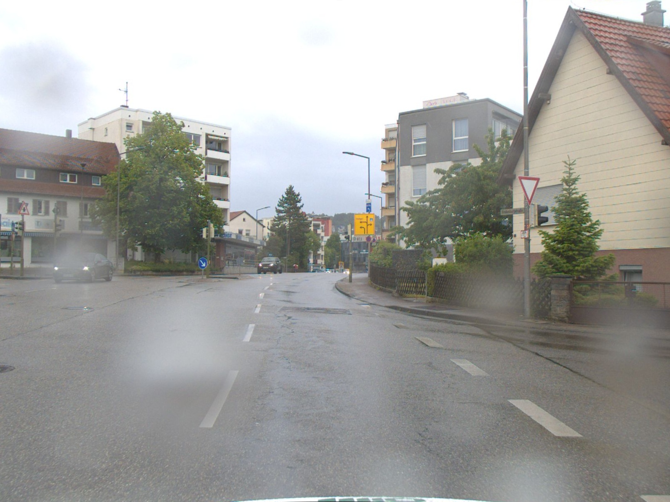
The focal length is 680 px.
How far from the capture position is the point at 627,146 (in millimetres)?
19956

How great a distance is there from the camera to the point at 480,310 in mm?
18930

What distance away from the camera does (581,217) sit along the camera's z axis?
17898 mm

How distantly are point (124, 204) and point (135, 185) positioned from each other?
211 centimetres

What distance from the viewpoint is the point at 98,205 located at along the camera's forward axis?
62.9 meters

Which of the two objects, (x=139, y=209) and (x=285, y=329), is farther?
(x=139, y=209)

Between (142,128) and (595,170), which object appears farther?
(142,128)

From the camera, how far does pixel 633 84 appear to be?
1912 centimetres

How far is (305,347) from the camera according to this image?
434 inches

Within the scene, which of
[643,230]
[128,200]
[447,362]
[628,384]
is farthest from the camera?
[128,200]

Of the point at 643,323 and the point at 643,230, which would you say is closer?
the point at 643,323

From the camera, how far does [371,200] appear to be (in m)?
48.7

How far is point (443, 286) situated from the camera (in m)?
21.4

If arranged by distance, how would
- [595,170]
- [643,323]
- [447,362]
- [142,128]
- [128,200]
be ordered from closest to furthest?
[447,362] → [643,323] → [595,170] → [128,200] → [142,128]

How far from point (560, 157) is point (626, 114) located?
293 cm

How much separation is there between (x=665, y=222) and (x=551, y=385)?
1257 centimetres

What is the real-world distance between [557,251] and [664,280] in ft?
11.2

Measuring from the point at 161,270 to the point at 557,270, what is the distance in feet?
150

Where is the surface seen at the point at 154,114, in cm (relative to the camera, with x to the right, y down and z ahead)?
(-1675, -1208, 6268)

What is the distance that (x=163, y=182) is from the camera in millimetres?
62374

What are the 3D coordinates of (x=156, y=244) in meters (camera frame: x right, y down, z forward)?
(-15.84, -0.55, 60.17)

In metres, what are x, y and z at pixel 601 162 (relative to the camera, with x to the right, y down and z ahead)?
(8.22, -2.60, 20.87)

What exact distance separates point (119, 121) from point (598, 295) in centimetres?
6434
